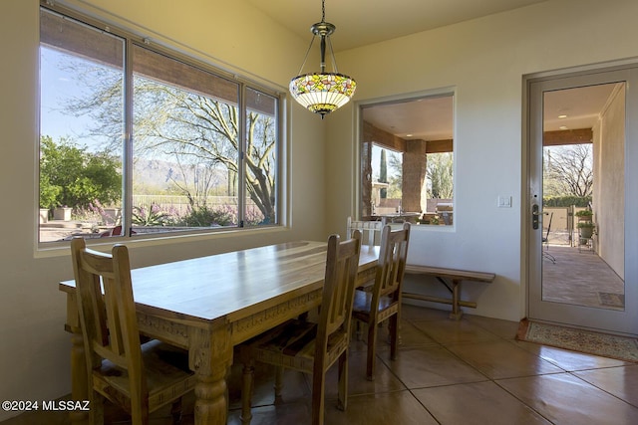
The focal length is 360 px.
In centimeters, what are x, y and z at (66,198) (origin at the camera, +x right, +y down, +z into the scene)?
(-159, -9, 223)

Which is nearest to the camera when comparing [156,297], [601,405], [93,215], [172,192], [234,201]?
[156,297]

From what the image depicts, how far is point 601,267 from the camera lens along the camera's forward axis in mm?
3262

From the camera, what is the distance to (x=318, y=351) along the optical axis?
1653 mm

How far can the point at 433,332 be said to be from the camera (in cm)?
315

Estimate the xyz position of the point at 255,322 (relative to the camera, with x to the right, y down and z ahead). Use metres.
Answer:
(-0.26, 0.45, 1.43)

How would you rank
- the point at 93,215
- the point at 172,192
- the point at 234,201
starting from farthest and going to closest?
the point at 234,201
the point at 172,192
the point at 93,215

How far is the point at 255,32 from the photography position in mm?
3510

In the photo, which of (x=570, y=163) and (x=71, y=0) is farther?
(x=570, y=163)

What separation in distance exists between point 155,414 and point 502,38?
13.8 feet

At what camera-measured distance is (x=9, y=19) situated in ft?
6.18

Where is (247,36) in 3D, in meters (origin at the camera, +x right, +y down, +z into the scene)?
(-0.69, -1.70, 3.42)

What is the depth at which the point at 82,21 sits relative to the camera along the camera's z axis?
2.29 meters

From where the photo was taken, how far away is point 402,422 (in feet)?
6.07

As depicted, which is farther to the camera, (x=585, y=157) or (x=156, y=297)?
(x=585, y=157)

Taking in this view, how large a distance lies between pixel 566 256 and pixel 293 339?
9.73 feet

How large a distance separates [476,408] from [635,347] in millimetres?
1852

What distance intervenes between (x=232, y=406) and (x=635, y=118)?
3.88 meters

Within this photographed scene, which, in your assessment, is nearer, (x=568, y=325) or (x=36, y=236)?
(x=36, y=236)

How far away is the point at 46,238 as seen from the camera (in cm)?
213

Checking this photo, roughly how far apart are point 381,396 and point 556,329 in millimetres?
2149

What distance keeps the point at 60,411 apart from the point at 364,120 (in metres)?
3.95

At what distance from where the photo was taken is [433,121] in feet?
13.3
